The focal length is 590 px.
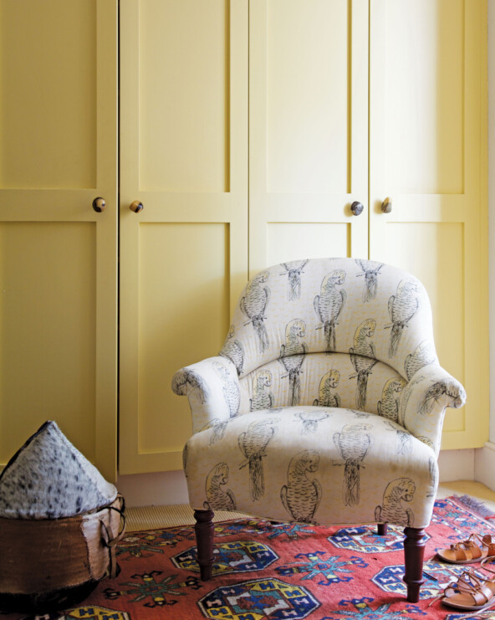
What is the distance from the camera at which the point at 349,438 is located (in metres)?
1.46

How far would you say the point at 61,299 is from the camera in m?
2.09

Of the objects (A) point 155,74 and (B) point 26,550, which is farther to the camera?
(A) point 155,74

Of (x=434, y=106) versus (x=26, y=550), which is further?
(x=434, y=106)

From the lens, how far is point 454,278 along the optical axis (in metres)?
2.43

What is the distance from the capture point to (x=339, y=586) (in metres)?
1.53

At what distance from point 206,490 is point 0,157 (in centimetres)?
135

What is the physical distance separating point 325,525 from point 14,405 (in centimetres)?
120

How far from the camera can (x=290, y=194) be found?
223 cm

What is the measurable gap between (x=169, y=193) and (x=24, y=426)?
974mm

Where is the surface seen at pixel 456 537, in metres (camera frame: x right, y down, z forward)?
(0.66, 0.72, 1.86)

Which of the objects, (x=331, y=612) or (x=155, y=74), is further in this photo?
(x=155, y=74)

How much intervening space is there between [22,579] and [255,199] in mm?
1443

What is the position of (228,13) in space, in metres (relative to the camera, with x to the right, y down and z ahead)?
(-0.07, -1.10, 2.18)

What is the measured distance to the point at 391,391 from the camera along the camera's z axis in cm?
177

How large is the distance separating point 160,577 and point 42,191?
1.32 m

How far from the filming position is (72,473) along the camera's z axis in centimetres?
152

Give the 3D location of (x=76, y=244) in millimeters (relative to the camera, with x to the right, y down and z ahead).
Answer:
(-608, -232, 2094)

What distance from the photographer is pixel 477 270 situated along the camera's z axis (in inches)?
95.8

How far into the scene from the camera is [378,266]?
1986 millimetres

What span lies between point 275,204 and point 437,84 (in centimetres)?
85
